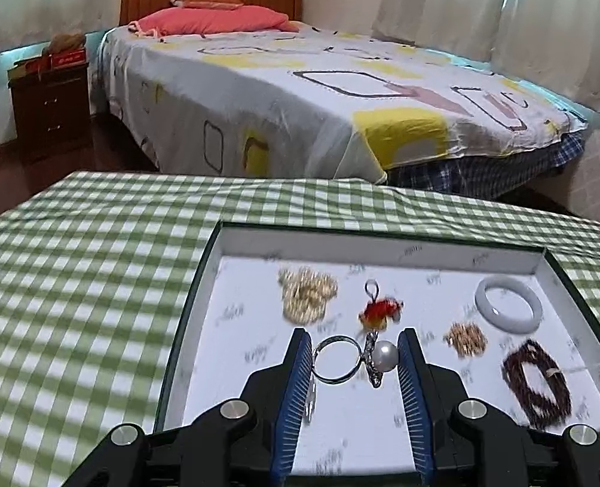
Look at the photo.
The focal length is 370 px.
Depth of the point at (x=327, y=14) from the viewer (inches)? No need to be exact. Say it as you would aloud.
eighty-nine inches
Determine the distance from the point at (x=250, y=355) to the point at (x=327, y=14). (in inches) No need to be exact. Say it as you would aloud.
one hundred four inches
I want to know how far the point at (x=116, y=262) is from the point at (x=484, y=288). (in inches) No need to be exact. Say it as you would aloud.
thirteen inches
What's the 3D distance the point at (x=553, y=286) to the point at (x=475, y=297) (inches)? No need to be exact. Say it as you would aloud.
four inches
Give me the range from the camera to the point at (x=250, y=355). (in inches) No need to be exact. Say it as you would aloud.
ten inches
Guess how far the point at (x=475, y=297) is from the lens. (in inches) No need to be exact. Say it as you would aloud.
twelve inches
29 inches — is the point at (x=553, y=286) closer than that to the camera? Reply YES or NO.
YES
